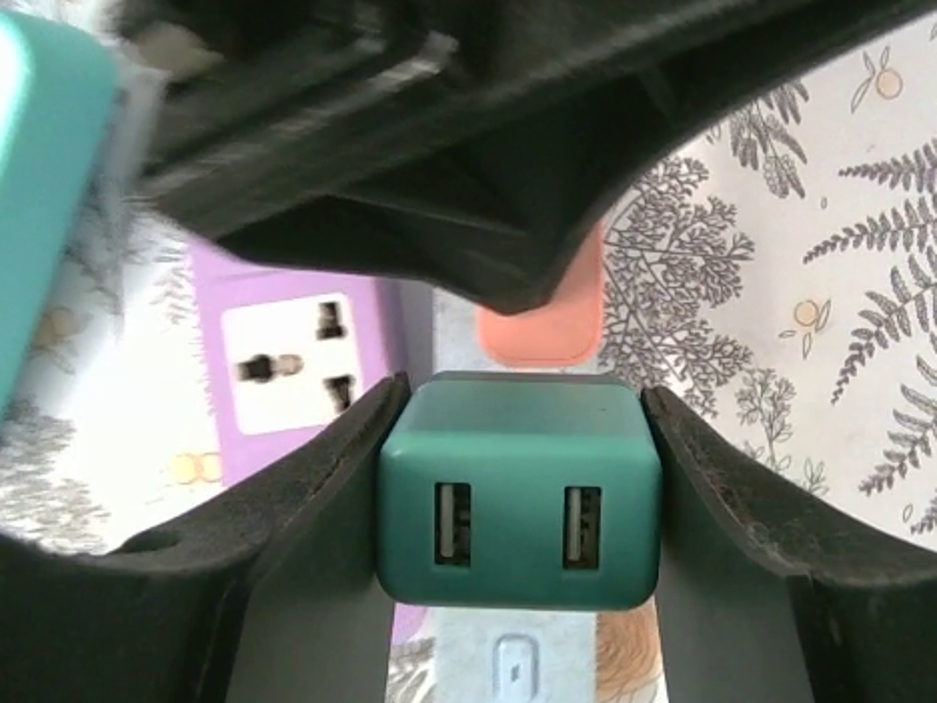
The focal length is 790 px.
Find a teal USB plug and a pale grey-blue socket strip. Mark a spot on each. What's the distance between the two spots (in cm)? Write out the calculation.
Teal USB plug: at (517, 477), depth: about 10.8 cm
Pale grey-blue socket strip: at (513, 667), depth: about 21.0 cm
Offset in the image plane: about 7.4 cm
Depth offset = 21.0 - 10.8 = 10.2 cm
Straight-line distance = sqrt(offset in the image plane^2 + depth offset^2) = sqrt(7.4^2 + 10.2^2) = 12.6 cm
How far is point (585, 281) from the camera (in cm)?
16.8
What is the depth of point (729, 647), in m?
0.078
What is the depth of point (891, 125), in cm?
23.7
